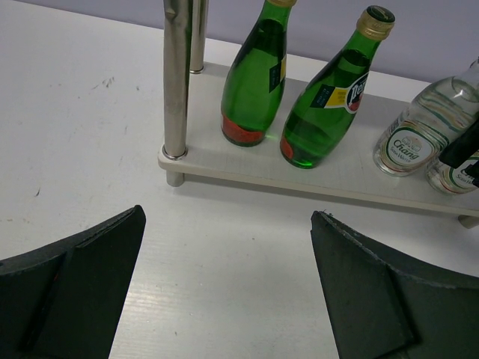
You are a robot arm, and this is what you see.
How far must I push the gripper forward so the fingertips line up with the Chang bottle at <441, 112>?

17.4 cm

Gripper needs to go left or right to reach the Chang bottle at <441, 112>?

right

